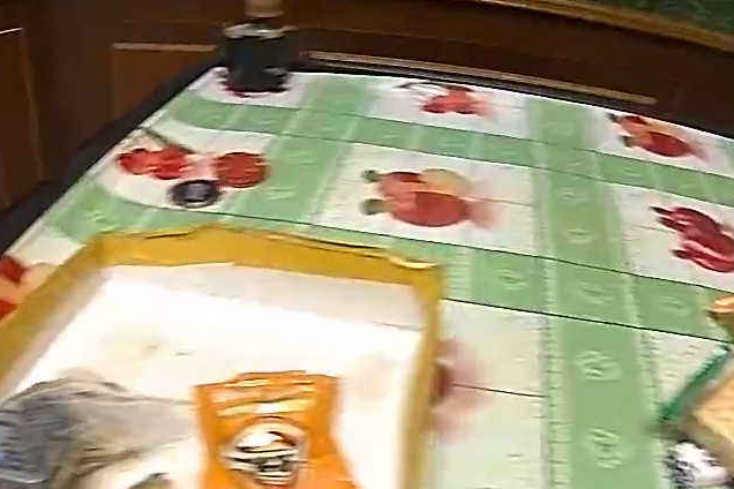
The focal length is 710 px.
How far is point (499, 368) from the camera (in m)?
0.35
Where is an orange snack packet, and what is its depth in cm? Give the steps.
Position in the image: (278, 480)
Endpoints: (207, 455), (339, 455)
Apparent span = 339 − 207 = 132 px
True span ≈ 5.2 cm
Distance = focal length × true span / apparent span = 710 × 5.2 / 132 = 28.0 cm
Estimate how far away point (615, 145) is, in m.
0.59
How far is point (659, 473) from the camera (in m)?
0.29
